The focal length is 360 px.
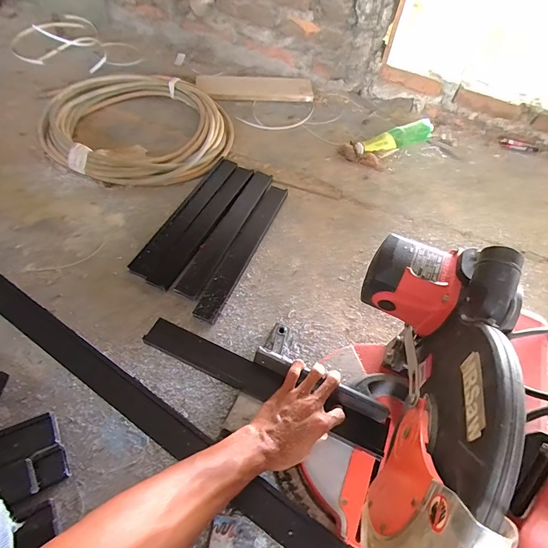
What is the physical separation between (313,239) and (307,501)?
1.661 ft

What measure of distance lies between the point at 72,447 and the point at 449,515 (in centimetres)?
52.0

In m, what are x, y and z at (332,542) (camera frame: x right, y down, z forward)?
(0.071, 0.326, 0.435)

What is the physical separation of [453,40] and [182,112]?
2.573 feet

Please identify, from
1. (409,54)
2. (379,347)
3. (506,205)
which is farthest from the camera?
(409,54)

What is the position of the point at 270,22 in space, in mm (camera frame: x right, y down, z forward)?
(-11, -717, 1023)

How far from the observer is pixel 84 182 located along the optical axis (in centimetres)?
80.6

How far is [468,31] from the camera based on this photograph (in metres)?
0.997

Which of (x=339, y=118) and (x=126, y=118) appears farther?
(x=339, y=118)

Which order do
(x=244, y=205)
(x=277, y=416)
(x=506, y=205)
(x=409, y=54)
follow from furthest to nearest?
(x=409, y=54)
(x=506, y=205)
(x=244, y=205)
(x=277, y=416)

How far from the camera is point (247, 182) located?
859mm

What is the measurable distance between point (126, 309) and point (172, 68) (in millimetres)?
786

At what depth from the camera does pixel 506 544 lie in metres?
0.229

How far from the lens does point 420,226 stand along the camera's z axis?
2.816ft

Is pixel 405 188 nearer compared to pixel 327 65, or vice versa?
pixel 405 188

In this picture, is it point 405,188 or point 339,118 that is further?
point 339,118

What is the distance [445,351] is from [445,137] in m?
0.838

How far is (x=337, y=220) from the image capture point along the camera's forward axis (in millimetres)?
838

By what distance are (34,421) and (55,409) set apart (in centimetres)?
3.9

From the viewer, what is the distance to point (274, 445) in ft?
1.407

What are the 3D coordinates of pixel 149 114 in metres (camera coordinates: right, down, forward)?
(-0.339, -0.434, 0.975)

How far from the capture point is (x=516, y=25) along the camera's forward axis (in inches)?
39.18

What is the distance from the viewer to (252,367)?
0.549 m
